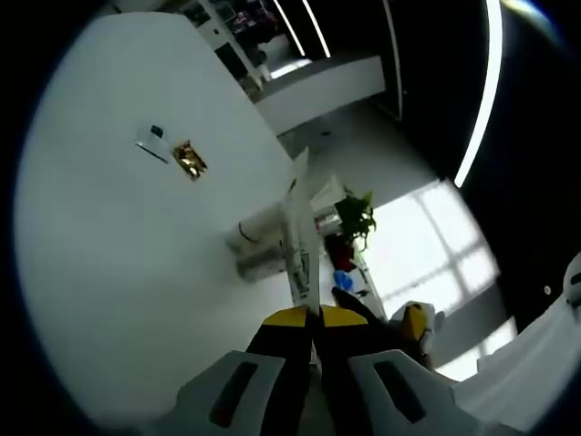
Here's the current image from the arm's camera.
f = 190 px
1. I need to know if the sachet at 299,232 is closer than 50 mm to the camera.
no
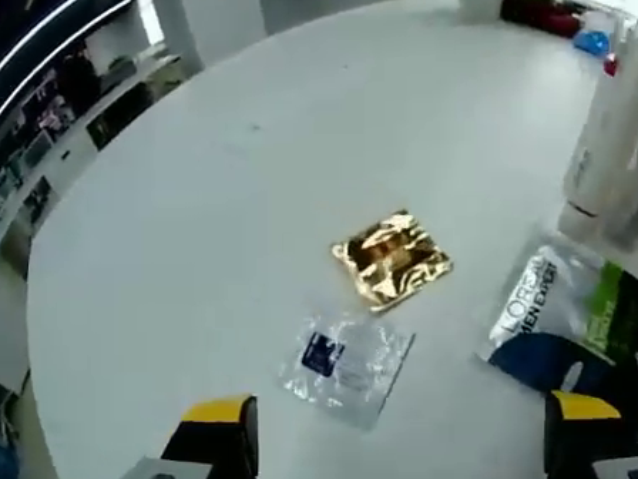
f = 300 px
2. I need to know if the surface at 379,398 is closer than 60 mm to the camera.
no
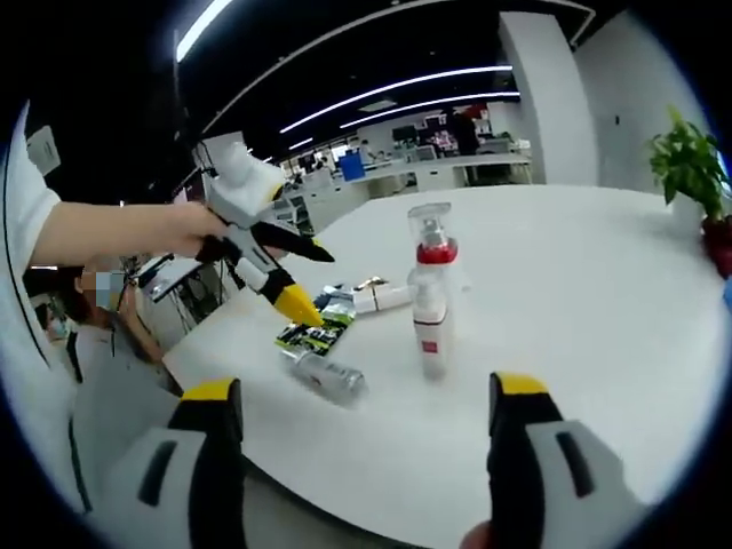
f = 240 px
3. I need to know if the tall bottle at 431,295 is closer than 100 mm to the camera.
no
